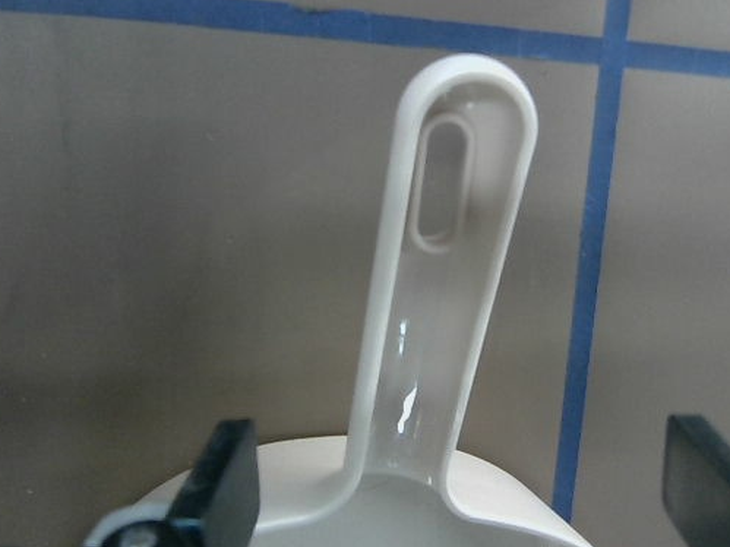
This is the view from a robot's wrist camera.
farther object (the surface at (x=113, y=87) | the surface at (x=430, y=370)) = The surface at (x=430, y=370).
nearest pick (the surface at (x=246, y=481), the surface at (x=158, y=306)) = The surface at (x=246, y=481).
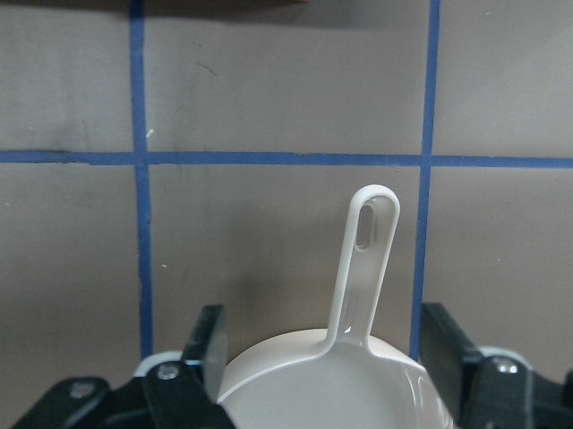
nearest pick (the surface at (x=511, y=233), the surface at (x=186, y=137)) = The surface at (x=186, y=137).
